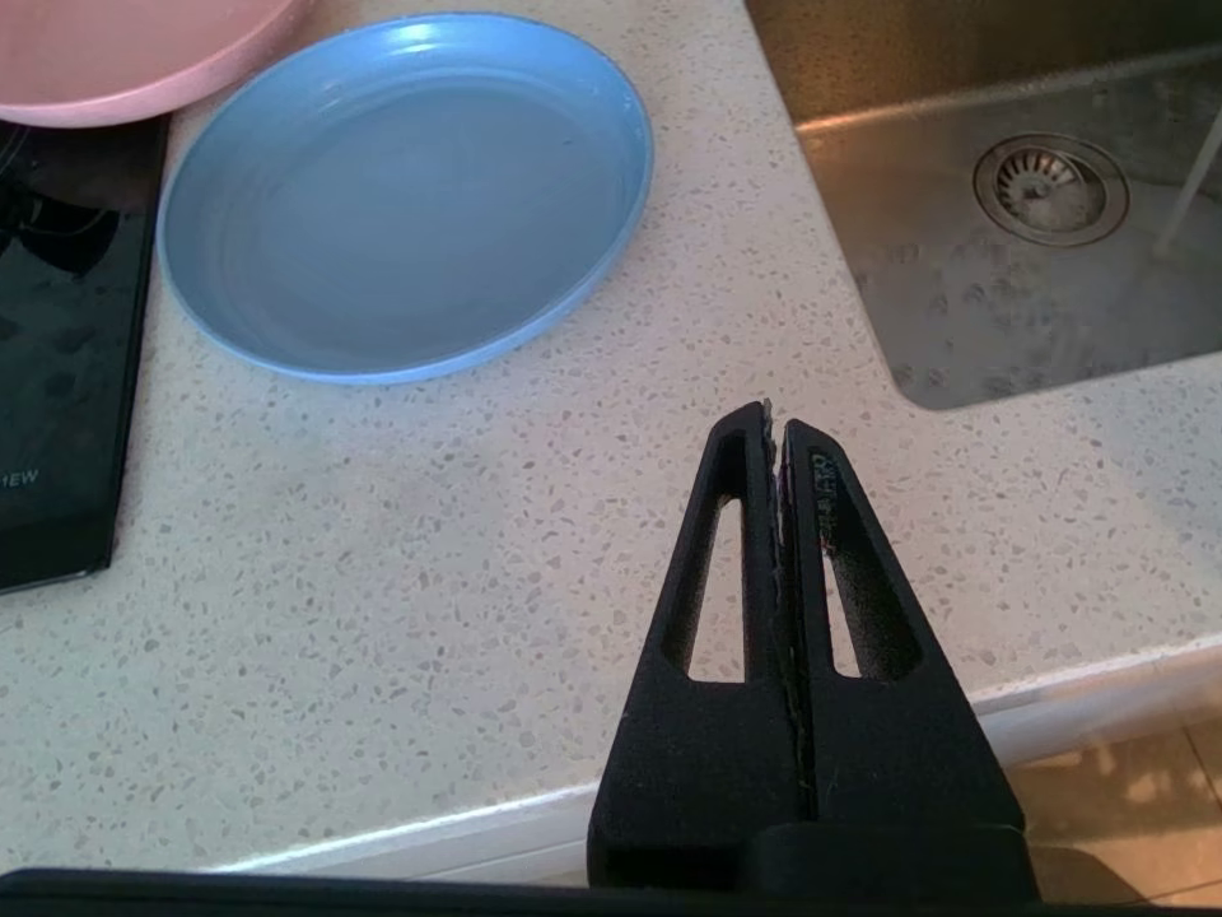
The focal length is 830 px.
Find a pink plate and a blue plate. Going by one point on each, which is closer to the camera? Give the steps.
Pink plate: pixel (42, 61), depth: about 41.6 cm
Blue plate: pixel (399, 214), depth: about 37.1 cm
Comparison: 37.1 < 41.6
Closer to the camera: blue plate
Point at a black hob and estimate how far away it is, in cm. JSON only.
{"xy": [8, 205], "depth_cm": 37.3}
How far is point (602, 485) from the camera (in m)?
0.29
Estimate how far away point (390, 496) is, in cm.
29.7
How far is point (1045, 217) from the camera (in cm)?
59.5
